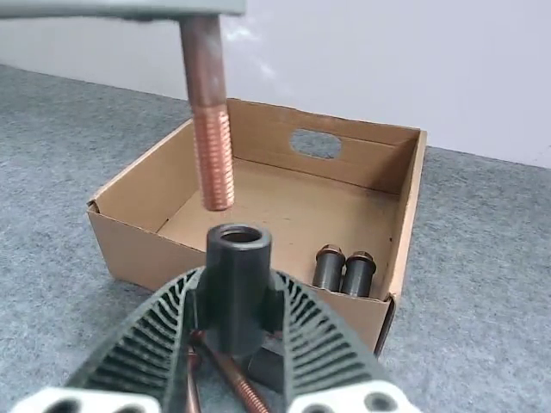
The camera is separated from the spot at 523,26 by 35.9 centimeters.
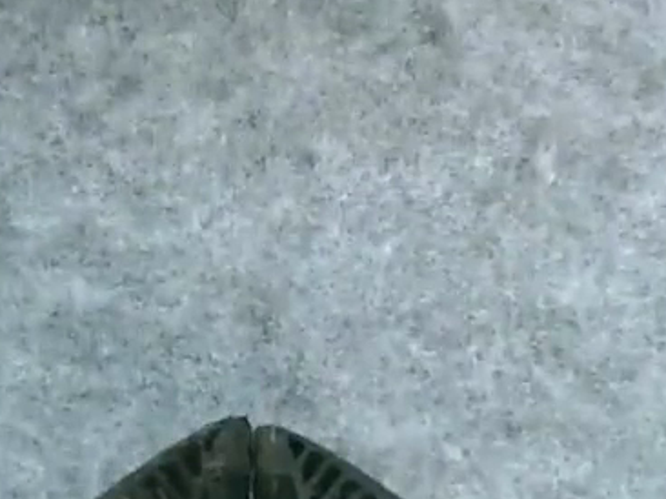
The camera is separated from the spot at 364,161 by 14.5 centimeters.
